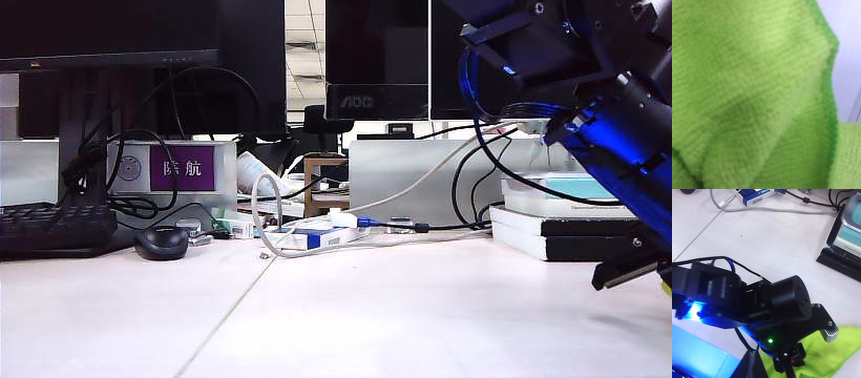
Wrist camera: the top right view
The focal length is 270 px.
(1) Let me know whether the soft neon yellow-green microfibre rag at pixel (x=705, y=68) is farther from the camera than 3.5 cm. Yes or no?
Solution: Yes.
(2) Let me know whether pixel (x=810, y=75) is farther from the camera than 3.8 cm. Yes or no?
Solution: Yes.
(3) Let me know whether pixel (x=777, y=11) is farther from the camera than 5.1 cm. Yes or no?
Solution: Yes.
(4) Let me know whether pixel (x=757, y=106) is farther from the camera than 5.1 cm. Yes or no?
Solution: Yes.
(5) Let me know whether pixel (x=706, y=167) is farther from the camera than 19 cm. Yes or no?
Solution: No.
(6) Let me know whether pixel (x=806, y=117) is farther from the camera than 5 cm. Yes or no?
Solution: Yes.
